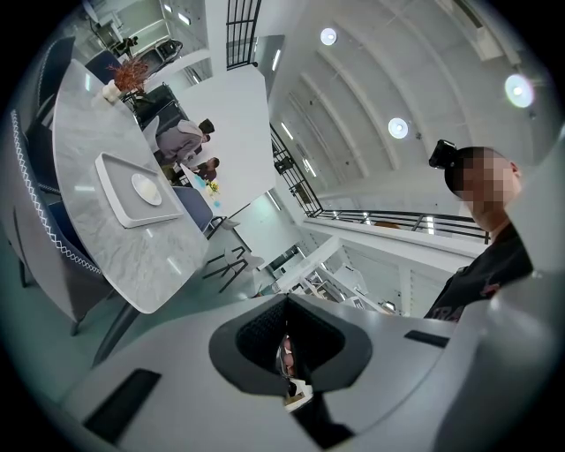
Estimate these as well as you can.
the surface at (328, 287) distance from viewpoint ... 2.72 m.
farther of the surface at (296, 142) and the surface at (184, 294) ... The surface at (296, 142).
depth to the surface at (290, 279) ... 2.57 m.
the surface at (308, 107) distance from lens ... 4.24 m.
camera range to the surface at (373, 271) ... 2.68 m.
depth to the surface at (290, 142) ... 5.43 m.
